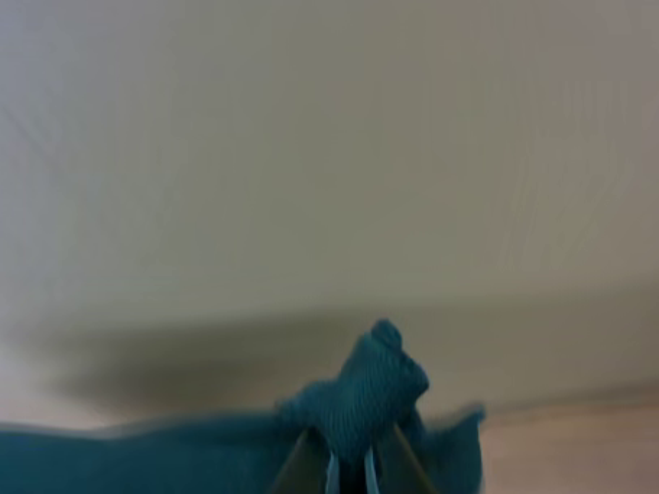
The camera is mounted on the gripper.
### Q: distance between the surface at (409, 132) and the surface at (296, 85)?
Roughly 7.3 centimeters.

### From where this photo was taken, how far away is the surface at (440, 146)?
Roughly 29.1 centimeters.

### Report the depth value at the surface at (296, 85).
Roughly 27.0 centimeters.

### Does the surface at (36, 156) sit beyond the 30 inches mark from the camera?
No.

